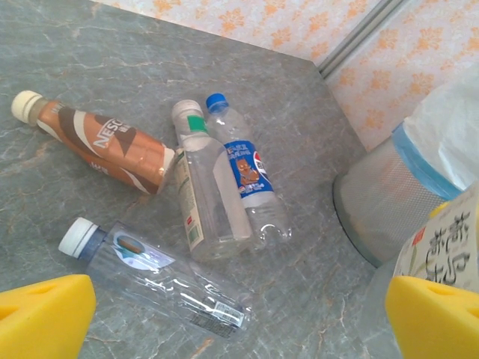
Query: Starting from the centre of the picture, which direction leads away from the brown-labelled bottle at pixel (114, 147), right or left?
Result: Right
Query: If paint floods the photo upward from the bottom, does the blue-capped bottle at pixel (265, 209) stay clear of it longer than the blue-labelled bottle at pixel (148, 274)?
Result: Yes
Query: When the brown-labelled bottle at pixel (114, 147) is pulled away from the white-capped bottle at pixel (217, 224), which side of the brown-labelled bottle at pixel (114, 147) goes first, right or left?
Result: Left
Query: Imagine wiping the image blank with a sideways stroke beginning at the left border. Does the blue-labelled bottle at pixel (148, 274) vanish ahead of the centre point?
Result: Yes
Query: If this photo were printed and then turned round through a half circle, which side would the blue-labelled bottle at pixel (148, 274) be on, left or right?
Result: Right
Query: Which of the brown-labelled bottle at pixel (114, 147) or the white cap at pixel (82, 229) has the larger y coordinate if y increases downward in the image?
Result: The white cap
